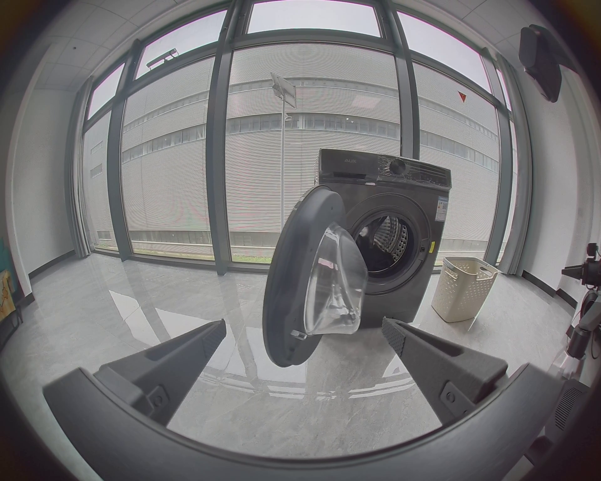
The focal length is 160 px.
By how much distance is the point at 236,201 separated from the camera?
4.083 ft

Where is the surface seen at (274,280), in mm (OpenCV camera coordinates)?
(-34, 56, 220)

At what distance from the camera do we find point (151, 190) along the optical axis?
47.76 inches

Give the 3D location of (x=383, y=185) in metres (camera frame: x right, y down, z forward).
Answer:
(0.309, -0.201, 0.540)

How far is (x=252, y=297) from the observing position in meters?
1.028

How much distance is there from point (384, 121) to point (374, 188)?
93.8 cm

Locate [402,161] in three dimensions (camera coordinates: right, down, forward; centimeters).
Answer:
(38.3, -29.5, 51.0)

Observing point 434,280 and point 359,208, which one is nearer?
point 359,208

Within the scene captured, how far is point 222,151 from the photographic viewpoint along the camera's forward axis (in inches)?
43.11

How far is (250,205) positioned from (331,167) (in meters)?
0.879

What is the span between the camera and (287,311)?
0.228m

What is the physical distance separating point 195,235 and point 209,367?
1.160 m

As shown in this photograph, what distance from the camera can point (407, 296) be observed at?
693 millimetres

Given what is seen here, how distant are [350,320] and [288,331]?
130mm

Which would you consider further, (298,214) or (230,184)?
(230,184)

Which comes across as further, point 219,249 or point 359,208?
point 219,249

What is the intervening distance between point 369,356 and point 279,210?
109.9cm

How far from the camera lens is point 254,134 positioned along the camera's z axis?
3.538ft

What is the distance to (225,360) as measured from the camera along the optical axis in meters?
0.577

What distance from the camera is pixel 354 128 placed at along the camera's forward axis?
3.387 ft

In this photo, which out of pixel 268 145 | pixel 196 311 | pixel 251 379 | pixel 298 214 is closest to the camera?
pixel 298 214

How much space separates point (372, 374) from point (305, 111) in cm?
160.7

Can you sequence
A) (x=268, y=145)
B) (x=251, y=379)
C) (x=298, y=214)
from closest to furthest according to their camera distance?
(x=298, y=214) < (x=251, y=379) < (x=268, y=145)
